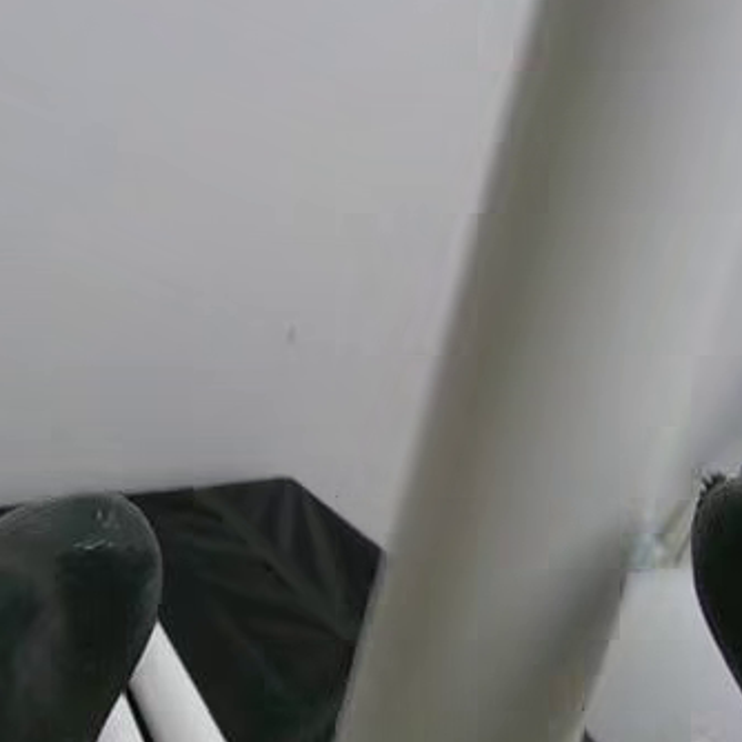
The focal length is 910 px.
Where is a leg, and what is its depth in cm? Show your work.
Pixel: (514, 483)
Edge pixels: (425, 424), (655, 492)
Apparent span = √((655 − 425)² + (492 − 424)²) = 240 px
Physical span ≈ 2.4 cm
Depth = focal length × physical span / apparent span = 910 × 2.4 / 240 = 9.1 cm
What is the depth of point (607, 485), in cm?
8.8
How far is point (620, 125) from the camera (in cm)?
8.0
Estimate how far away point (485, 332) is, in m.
0.088
